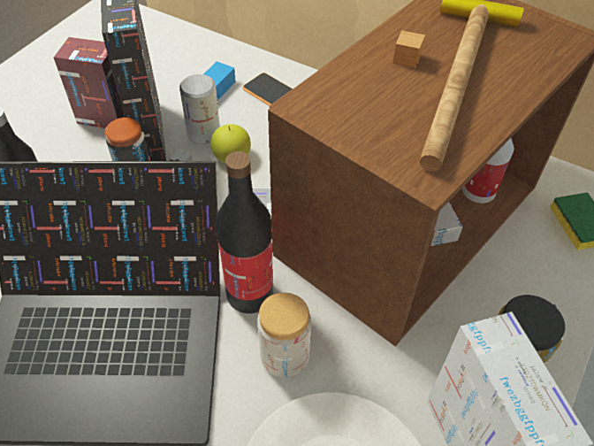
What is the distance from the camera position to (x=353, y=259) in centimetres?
85.4

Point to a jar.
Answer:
[284, 334]

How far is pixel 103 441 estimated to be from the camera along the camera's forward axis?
0.814 m

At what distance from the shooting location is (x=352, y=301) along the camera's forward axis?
0.929 meters

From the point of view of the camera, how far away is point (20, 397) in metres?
0.849

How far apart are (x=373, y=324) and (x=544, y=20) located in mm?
503

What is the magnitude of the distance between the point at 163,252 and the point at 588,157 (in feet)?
2.994

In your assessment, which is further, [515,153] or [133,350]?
[515,153]

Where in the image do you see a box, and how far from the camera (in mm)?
[88,81], 1122 mm

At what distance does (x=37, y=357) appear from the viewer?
0.887 meters

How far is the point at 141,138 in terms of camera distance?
1013 millimetres

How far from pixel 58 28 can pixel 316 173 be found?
954 mm

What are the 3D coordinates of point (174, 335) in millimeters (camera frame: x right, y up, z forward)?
(-184, -169, 913)

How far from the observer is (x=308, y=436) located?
32.70 inches

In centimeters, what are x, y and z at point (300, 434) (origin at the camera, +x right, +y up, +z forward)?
(0.4, -28.5, 83.0)

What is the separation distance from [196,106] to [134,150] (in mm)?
163

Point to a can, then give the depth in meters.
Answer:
(200, 107), 1.111 meters

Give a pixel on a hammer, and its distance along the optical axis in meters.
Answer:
[462,70], 0.787 meters

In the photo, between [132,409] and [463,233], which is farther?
[463,233]

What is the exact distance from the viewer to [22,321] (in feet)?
3.030

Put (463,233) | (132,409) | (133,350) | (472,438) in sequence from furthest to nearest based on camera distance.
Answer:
(463,233) > (133,350) > (132,409) > (472,438)
